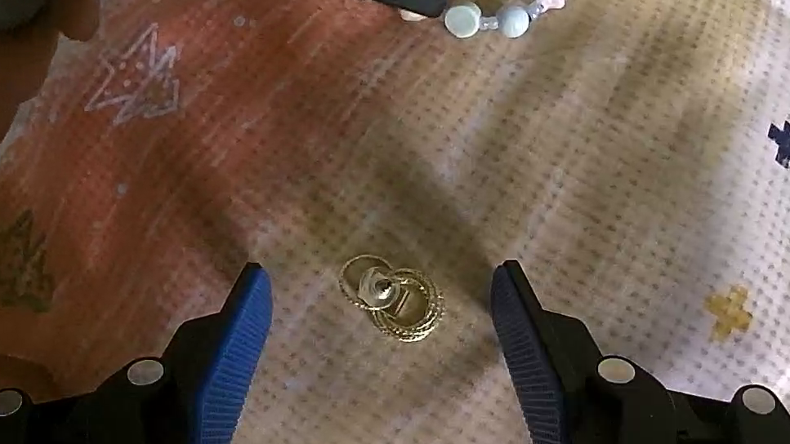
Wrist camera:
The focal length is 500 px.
[request] To pick up the gold earrings, how wide is it across? Answer in metres.
[reply] 0.016 metres
[request] How long is the gold earrings, as best you can tell? Answer in metres.
[reply] 0.027 metres
[request] Please report the distance between the lens and the gold earrings. Answer in metres.
[reply] 0.122 metres
